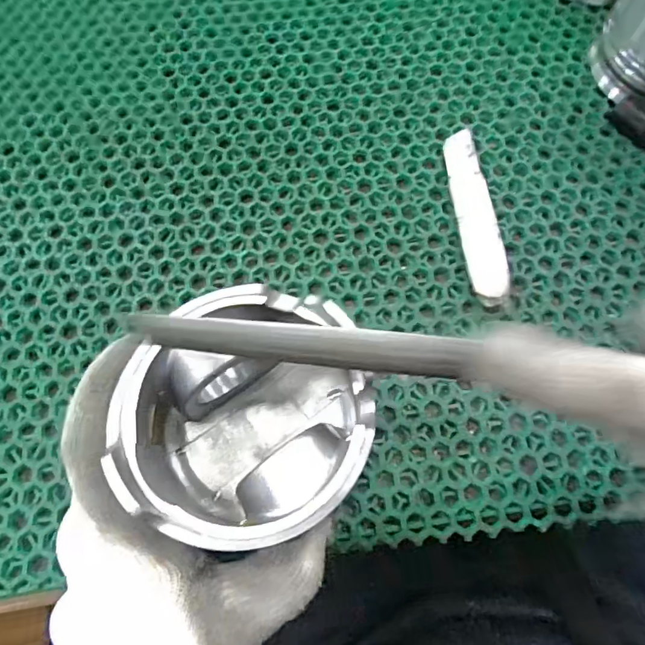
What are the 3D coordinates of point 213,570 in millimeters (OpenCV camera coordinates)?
(-39, 88, 165)

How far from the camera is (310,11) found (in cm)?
32.3

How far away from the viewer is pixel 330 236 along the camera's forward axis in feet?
0.881

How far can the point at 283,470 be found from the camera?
16.9cm

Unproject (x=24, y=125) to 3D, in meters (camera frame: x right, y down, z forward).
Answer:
(-0.190, -0.126, 0.295)

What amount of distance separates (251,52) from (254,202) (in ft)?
0.382

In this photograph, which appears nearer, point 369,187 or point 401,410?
point 401,410

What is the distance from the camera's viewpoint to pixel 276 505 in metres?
0.166

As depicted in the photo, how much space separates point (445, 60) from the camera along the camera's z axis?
30.6 cm

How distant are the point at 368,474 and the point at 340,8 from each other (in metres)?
0.308

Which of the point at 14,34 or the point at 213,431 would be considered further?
the point at 14,34

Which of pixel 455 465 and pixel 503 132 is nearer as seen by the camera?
pixel 455 465

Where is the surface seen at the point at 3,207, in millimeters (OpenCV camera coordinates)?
(-191, -69, 277)

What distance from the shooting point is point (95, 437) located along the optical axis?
157 mm

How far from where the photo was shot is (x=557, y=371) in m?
0.131

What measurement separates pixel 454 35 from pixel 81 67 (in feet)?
0.824

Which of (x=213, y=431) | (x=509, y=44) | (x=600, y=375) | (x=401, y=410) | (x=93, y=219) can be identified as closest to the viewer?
(x=600, y=375)

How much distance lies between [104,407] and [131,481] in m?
0.029

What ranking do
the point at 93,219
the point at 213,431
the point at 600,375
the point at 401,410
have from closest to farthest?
the point at 600,375 < the point at 213,431 < the point at 401,410 < the point at 93,219

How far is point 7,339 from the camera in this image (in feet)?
0.826

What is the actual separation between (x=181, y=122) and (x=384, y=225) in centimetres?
14.6

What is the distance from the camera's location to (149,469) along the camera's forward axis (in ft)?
0.601

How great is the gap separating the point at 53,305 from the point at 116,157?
0.100m
